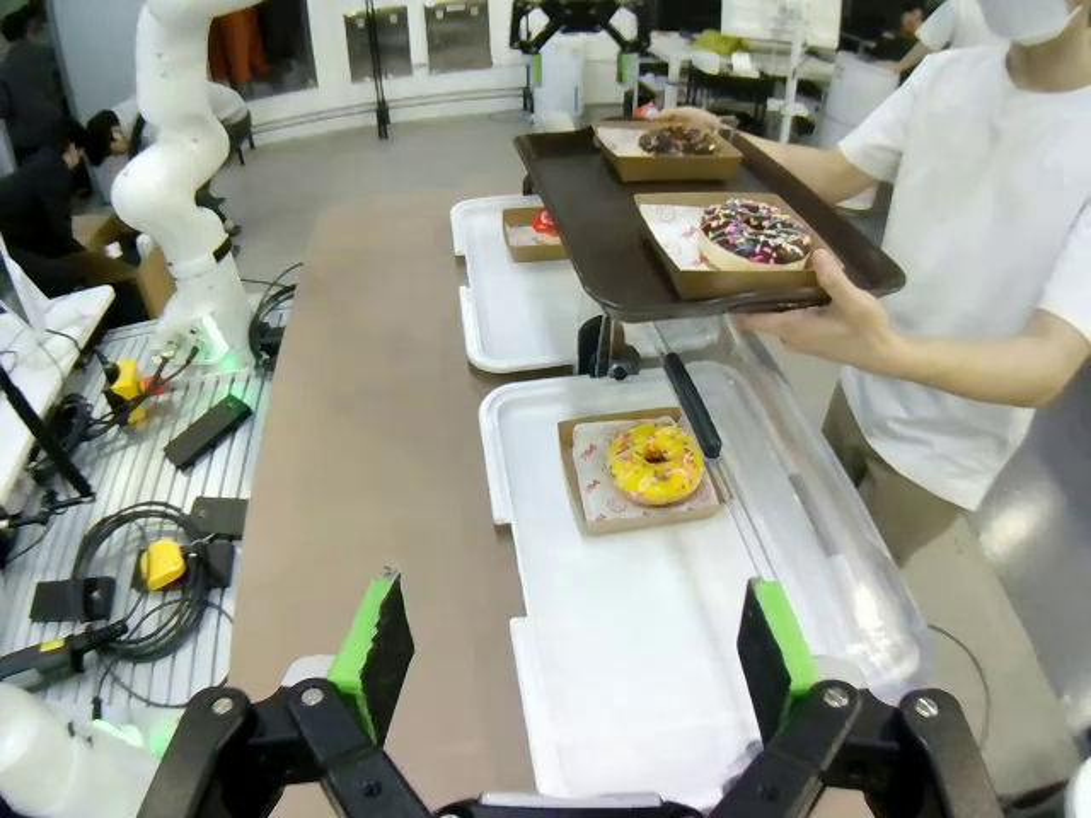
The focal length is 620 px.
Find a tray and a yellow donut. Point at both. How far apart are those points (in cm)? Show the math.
Tray: pixel (616, 259), depth ≈ 49.3 cm
Yellow donut: pixel (653, 460), depth ≈ 59.7 cm
Offset in the image plane ≈ 17.6 cm
Depth offset = 59.7 - 49.3 = 10.4 cm
Straight-line distance = √(offset in the image plane² + depth offset²) = √(17.6² + 10.4²) = 20.4 cm
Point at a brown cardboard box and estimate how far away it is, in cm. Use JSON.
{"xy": [669, 515], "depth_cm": 56.2}
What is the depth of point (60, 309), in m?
1.00
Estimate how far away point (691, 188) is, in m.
0.60
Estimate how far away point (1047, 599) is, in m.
1.39
